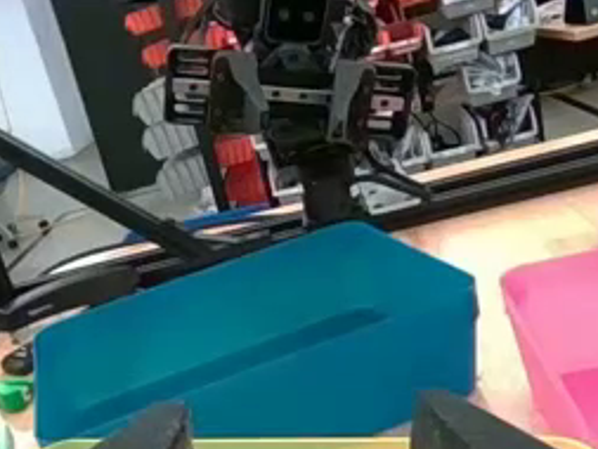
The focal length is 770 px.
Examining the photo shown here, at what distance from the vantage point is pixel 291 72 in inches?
22.29

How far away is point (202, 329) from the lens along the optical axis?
56.7 cm

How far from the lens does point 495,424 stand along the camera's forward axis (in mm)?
92

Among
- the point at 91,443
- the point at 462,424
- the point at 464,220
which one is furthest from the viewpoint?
the point at 464,220

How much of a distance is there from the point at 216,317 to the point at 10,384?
0.596ft

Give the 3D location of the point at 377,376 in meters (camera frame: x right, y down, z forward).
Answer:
(0.043, 0.086, 0.432)

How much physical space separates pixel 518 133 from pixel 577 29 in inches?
13.18

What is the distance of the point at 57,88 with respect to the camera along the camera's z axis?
455.1 centimetres

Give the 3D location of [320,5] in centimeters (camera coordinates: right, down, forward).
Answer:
(1.3, -15.6, 56.9)

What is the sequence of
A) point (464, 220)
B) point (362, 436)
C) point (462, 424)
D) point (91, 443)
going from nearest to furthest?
point (462, 424) → point (91, 443) → point (362, 436) → point (464, 220)

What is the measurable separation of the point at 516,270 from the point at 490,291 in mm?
147

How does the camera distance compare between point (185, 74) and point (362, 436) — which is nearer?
point (362, 436)

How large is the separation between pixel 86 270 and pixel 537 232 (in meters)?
0.452

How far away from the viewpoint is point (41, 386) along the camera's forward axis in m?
0.459

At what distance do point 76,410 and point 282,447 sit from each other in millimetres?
270

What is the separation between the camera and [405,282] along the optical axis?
0.510 m

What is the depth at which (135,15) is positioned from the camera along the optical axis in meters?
2.842

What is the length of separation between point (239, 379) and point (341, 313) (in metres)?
0.218

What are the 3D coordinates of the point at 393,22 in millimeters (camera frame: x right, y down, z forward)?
(276, -604, 2411)

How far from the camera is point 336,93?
0.549m

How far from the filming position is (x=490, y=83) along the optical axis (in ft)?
7.942

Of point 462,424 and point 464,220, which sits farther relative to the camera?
point 464,220

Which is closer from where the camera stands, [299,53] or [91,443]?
[91,443]
